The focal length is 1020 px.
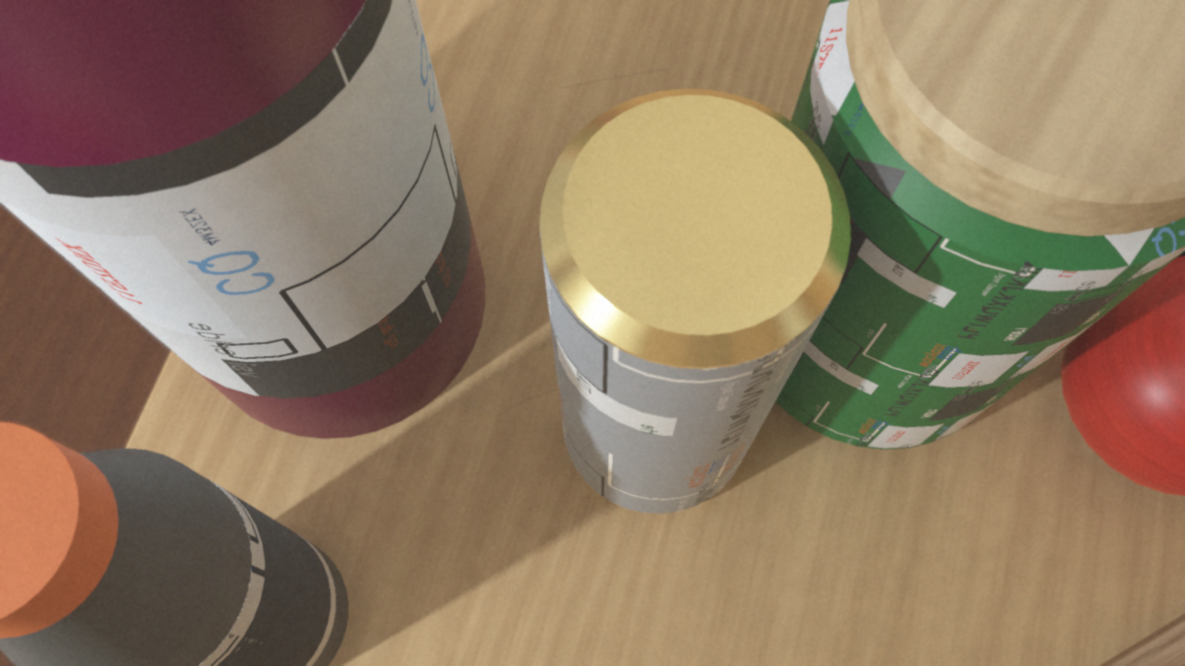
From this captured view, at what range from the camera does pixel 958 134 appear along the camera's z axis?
0.160 m

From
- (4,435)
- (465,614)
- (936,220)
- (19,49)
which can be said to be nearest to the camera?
(19,49)

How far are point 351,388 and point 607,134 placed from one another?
0.379 ft

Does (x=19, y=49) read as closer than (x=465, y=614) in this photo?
Yes

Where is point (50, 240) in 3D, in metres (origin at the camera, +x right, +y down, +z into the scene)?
(-0.099, -0.017, 0.186)

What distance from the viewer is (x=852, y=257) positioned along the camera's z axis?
0.202 metres

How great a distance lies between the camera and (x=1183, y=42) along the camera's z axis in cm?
16.5

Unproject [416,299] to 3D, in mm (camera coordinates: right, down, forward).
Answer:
(-42, -8, 241)

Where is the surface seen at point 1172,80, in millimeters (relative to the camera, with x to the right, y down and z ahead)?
(93, -40, 163)

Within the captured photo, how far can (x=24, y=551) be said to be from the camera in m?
0.144

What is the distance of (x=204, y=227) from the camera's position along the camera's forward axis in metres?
0.171

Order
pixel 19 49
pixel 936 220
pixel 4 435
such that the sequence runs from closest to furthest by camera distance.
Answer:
1. pixel 19 49
2. pixel 4 435
3. pixel 936 220

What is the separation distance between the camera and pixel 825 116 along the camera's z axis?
0.187m

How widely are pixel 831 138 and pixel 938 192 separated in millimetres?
23

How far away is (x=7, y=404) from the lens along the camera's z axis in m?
1.082

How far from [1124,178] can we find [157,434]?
0.255 meters

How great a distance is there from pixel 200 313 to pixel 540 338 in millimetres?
120

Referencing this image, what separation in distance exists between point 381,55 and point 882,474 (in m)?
0.188

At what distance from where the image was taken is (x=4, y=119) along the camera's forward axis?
0.138 metres

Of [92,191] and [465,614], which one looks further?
[465,614]

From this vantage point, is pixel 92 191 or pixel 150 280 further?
pixel 150 280

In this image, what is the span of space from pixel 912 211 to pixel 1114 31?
0.042m

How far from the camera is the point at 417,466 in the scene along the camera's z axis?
29.1 cm
